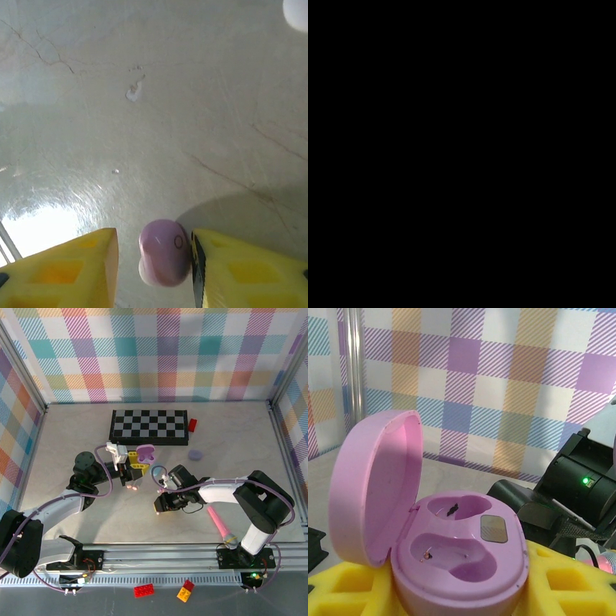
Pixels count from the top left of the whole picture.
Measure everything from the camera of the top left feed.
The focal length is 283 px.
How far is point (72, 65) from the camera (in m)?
0.123
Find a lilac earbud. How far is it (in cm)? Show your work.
Position in the image: (165, 252)
Endpoints: (165, 219), (165, 286)
Size in the image = 286 - 219 = 67 px
Actual size ~ 2.1 cm
Depth = focal length * actual size / size in the image = 283 * 2.1 / 67 = 8.9 cm
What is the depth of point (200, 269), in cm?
7.6
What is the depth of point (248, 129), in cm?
7.5
